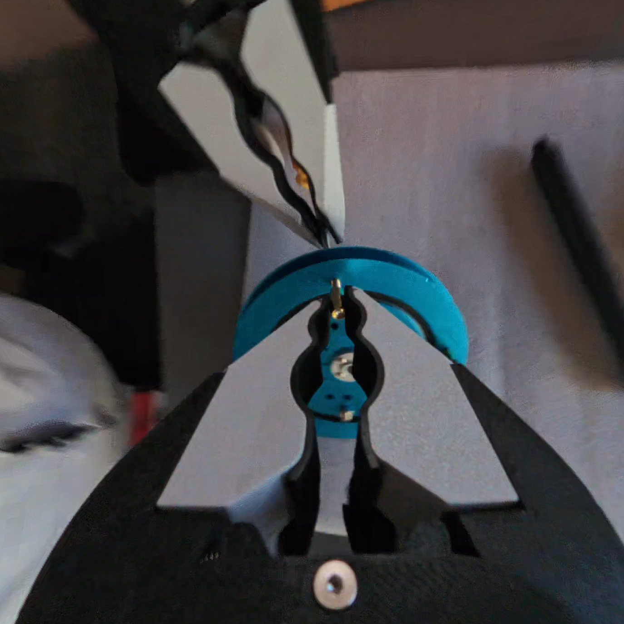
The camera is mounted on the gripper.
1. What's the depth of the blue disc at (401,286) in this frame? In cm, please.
16.3
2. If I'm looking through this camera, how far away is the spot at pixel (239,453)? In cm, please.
7.3
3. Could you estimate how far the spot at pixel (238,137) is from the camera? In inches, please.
6.8
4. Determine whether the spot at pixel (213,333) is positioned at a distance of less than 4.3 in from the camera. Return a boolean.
False
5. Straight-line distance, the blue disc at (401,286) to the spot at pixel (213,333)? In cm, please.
15.4
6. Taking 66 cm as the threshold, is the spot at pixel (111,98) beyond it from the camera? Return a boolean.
True
